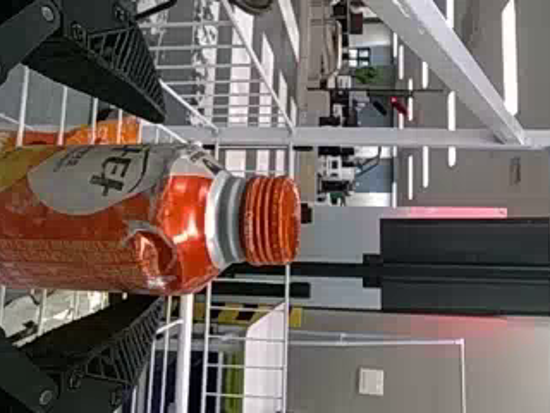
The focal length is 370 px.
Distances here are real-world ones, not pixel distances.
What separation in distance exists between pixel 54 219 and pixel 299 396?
6.674 ft

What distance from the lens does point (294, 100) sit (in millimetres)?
5893

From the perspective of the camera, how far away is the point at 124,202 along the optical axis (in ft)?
0.452

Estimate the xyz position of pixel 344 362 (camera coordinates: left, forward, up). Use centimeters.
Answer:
(-35.8, 187.8, -79.7)

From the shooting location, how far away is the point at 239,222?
5.63 inches

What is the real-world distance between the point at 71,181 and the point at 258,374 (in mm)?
1074

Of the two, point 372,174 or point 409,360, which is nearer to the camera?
point 409,360

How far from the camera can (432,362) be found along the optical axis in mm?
1768

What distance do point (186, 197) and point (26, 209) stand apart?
62mm

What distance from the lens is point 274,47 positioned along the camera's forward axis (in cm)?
443.8

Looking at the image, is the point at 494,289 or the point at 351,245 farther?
the point at 351,245

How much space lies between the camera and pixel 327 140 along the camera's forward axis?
354 mm

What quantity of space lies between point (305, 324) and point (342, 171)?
633.1cm

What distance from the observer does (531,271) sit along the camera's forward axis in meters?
1.125

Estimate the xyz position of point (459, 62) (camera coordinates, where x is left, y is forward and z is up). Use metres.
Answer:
(-0.098, 0.188, 0.076)

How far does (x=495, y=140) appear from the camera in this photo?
313 millimetres

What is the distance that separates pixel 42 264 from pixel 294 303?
6.223ft

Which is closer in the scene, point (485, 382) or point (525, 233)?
point (525, 233)

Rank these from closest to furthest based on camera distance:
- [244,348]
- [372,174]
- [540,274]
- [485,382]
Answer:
[244,348]
[540,274]
[485,382]
[372,174]

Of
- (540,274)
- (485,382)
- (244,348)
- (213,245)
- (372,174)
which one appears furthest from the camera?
(372,174)

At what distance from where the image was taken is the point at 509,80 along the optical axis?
339.8cm

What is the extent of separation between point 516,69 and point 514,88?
0.595ft

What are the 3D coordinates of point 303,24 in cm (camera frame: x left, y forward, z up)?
(-45.5, 582.2, 286.4)
